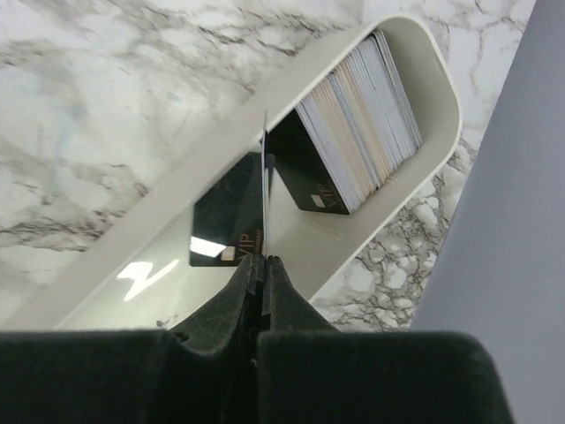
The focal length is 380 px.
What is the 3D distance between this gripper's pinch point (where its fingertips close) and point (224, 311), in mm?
61

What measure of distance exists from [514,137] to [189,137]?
1.033 feet

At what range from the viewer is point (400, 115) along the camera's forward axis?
0.25 meters

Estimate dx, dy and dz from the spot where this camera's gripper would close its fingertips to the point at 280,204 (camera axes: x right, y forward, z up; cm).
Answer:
(0.5, 14.1, 2.5)

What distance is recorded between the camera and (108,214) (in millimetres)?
242

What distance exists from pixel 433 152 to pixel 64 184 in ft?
0.77

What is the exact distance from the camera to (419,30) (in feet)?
0.72

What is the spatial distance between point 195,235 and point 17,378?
24.1cm

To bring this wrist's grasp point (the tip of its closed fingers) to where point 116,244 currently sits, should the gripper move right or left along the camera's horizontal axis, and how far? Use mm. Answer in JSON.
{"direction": "left", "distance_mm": 88}

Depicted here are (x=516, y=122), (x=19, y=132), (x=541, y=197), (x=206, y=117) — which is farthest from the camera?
(x=516, y=122)

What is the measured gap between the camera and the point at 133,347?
0.03 meters

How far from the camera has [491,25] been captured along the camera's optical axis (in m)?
0.34

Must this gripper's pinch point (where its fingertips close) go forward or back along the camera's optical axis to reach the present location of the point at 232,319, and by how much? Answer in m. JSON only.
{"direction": "back", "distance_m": 0.065}

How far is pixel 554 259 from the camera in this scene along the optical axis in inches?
12.83

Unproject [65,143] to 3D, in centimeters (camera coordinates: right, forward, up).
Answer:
(-12.7, 22.3, 4.0)

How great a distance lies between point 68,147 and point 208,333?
19.6cm

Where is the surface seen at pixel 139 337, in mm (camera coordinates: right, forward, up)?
(-13, 34, -11)

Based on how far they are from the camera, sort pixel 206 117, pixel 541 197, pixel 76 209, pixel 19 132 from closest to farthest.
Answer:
pixel 19 132 → pixel 76 209 → pixel 206 117 → pixel 541 197

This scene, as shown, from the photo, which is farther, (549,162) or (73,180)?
(549,162)

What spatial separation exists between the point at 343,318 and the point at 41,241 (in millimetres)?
250

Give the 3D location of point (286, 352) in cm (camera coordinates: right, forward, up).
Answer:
(0.0, 3.3, -1.2)

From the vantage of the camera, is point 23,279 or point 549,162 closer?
point 23,279

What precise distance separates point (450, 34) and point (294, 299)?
0.32 meters

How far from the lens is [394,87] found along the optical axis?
245mm

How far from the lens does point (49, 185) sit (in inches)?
8.85

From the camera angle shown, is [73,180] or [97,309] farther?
[97,309]

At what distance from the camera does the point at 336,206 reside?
25.8 cm
